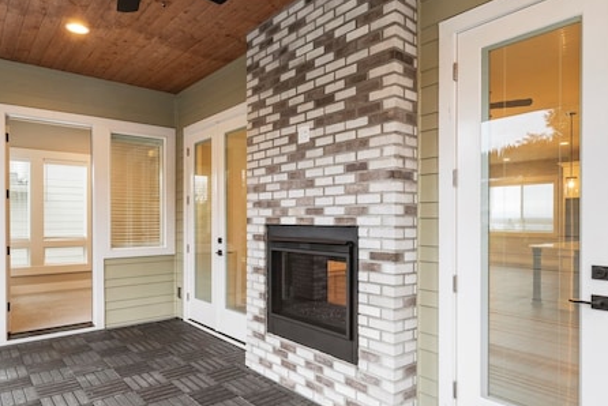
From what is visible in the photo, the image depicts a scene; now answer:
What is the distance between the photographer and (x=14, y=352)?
387 cm

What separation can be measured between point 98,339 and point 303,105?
3445 mm

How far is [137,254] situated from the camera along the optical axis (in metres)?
5.01

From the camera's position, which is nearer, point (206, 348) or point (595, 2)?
point (595, 2)

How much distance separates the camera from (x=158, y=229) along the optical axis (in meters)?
5.32

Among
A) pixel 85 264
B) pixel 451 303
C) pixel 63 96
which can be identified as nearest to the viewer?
pixel 451 303

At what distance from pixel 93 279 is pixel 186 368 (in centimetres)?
200

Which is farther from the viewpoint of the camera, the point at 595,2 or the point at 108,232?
the point at 108,232

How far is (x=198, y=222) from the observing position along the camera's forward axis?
16.4 ft

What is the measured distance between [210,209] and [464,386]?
3284 millimetres

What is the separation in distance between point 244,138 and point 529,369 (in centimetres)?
318

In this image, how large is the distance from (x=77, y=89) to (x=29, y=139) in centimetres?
311

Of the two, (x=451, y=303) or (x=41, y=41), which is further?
(x=41, y=41)

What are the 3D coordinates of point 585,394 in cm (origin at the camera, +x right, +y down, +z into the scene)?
(133, 92, 197)

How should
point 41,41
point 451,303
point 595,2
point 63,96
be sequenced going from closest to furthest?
point 595,2 < point 451,303 < point 41,41 < point 63,96

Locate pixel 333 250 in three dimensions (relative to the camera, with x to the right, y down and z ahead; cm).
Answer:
(20, 34, 288)

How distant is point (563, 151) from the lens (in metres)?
2.13

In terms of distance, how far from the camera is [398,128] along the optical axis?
8.27 feet

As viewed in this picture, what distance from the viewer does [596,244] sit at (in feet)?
6.44

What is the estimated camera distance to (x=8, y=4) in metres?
3.14

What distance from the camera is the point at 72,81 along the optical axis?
4.64 m

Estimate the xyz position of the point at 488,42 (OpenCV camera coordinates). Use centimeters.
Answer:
(104, -90, 239)

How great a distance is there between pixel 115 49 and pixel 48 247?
4734 mm
